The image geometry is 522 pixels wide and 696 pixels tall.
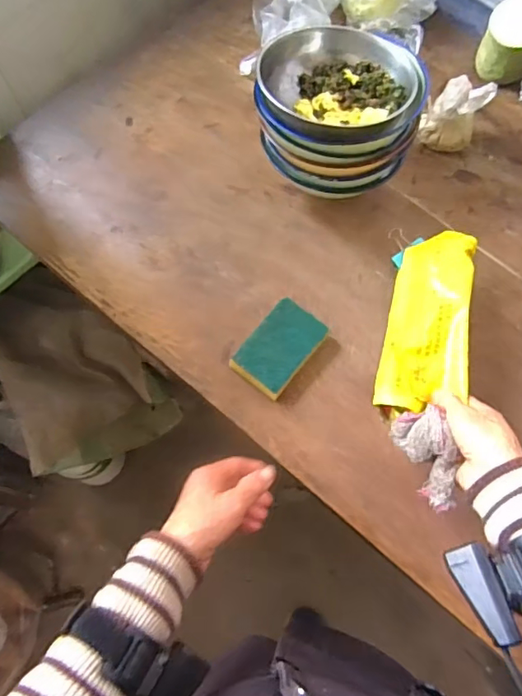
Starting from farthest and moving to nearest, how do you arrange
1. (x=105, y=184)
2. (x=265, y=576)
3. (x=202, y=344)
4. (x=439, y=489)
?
(x=265, y=576) → (x=105, y=184) → (x=202, y=344) → (x=439, y=489)

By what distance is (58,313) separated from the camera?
0.996m

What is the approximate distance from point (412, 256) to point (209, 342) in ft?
0.804

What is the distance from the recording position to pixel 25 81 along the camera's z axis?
0.938 meters

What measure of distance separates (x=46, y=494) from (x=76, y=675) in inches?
36.55

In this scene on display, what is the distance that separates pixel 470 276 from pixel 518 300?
11.5 centimetres

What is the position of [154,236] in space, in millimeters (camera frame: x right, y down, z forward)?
(-135, -141, 659)

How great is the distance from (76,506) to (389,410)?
0.873 meters

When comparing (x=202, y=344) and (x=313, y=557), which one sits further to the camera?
(x=313, y=557)

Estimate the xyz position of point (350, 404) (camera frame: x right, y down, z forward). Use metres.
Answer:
(0.098, 0.062, 0.574)

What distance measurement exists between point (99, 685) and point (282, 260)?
46.7 centimetres

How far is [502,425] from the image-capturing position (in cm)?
42.6

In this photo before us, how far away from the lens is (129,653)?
13.42 inches

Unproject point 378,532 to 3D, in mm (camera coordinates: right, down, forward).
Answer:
(118, 187, 526)

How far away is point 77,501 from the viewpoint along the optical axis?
1.142 meters

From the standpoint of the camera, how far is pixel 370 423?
56.3 cm

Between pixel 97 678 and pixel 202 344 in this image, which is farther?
pixel 202 344

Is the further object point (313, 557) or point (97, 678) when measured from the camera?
point (313, 557)

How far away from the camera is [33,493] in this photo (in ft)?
3.836

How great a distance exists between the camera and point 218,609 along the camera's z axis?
1.086m

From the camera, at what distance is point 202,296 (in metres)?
0.632

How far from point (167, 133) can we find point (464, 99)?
38.5cm

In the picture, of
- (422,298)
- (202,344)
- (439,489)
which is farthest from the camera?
(202,344)
